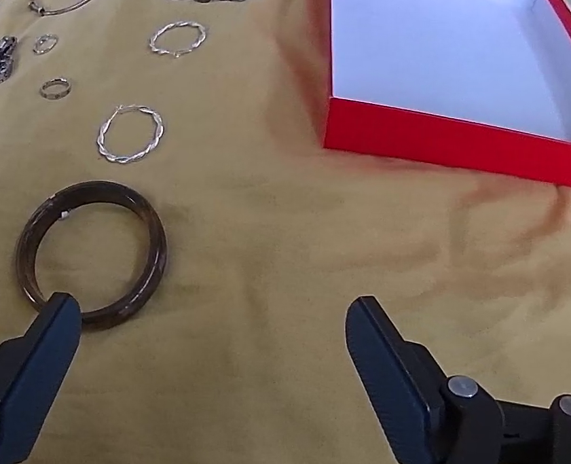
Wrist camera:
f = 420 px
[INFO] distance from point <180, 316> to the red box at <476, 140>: 170 millimetres
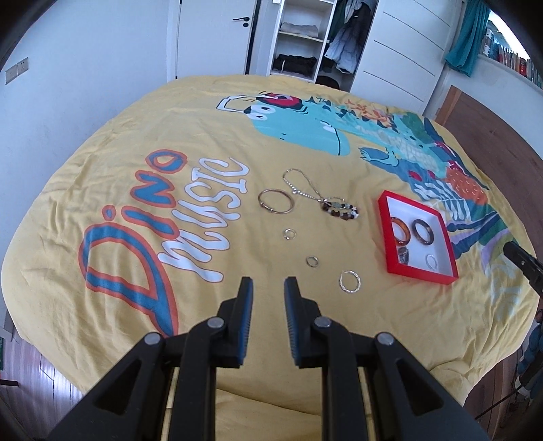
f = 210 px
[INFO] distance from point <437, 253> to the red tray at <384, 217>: 189 millimetres
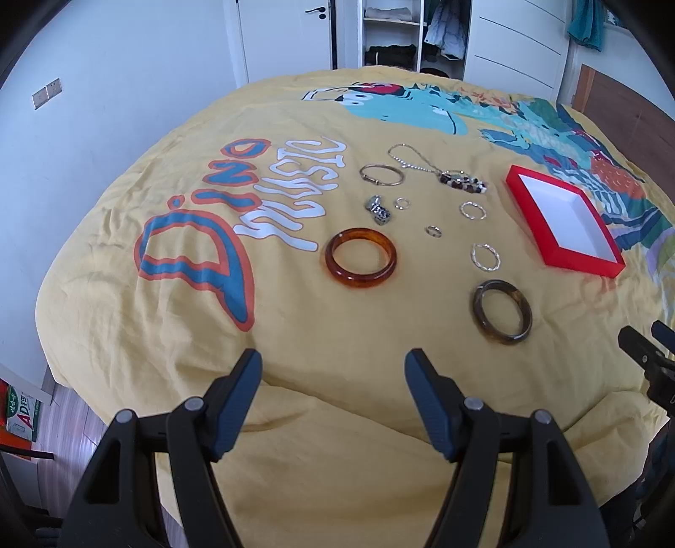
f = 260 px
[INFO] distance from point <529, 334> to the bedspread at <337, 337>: 206 millimetres
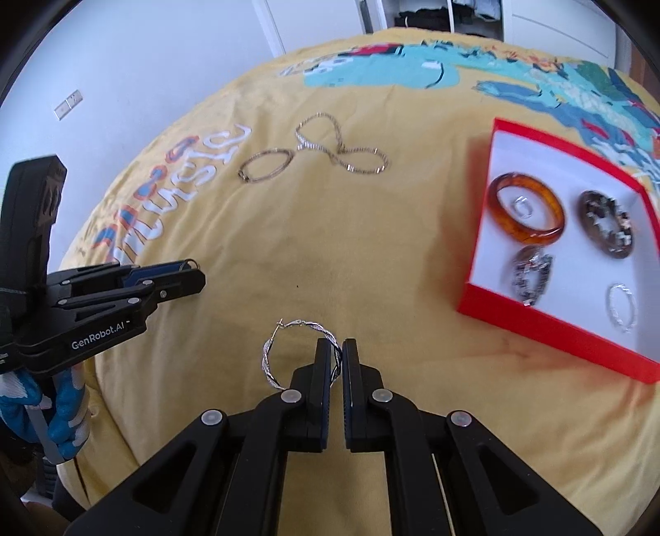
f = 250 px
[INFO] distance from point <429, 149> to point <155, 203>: 352 millimetres
